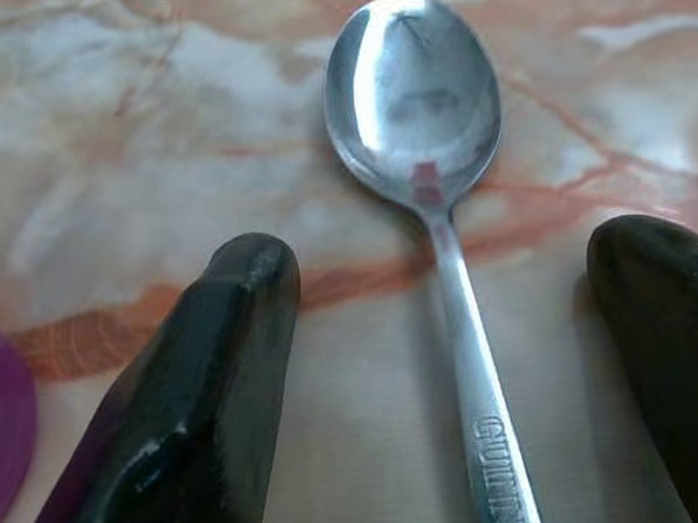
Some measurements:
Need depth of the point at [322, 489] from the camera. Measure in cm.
9.0 cm.

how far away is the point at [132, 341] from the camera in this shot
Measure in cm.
11.5 cm.

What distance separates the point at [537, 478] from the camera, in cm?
8.4 cm.

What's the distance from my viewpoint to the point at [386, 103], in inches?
4.9 in.

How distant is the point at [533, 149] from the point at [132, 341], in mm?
98 mm.

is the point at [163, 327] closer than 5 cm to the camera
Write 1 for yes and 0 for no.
0

